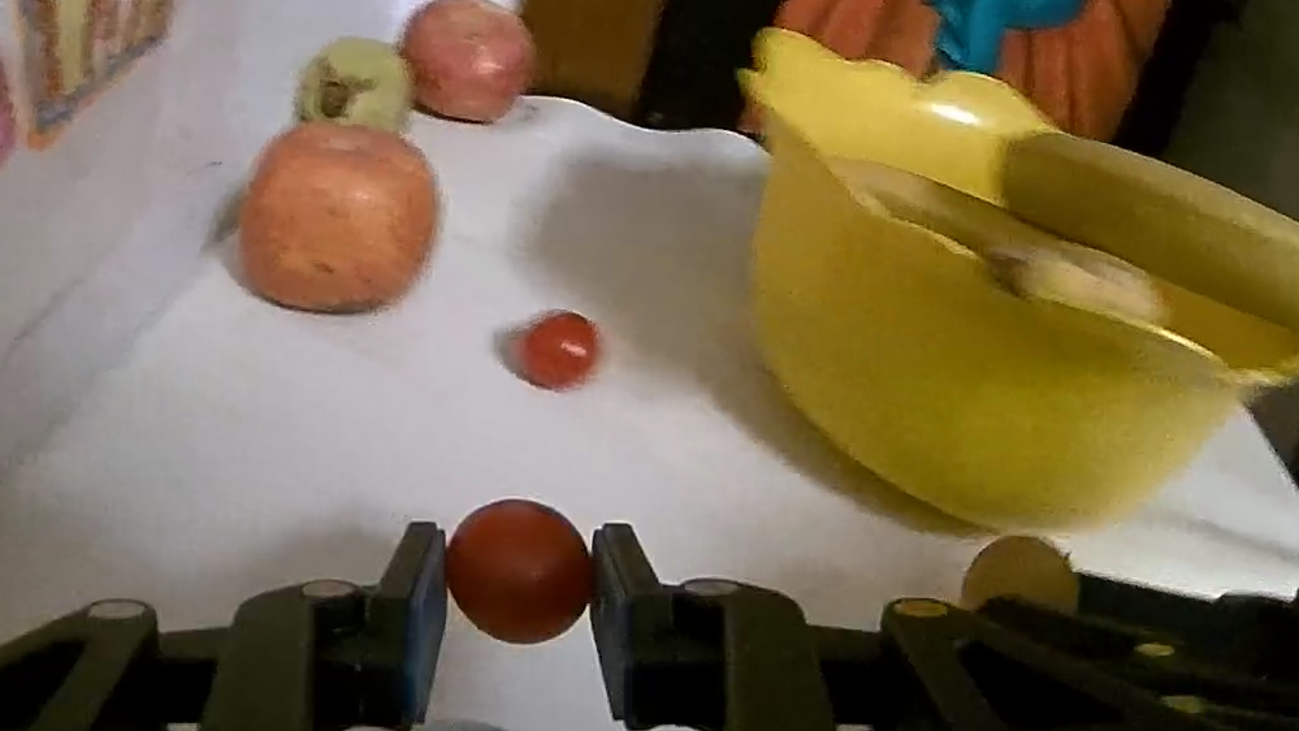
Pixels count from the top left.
Give a pixel on an apple, and its distance along the optical axis in inches.
Answer:
column 341, row 220, 11.5 inches
Point to the white table, then give the depth in inches.
Answer:
column 276, row 454, 10.0 inches
Point to a small green fruit.
Answer:
column 356, row 87
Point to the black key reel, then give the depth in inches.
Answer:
not visible
Can the camera see the red tomato right now?
Answer:
yes
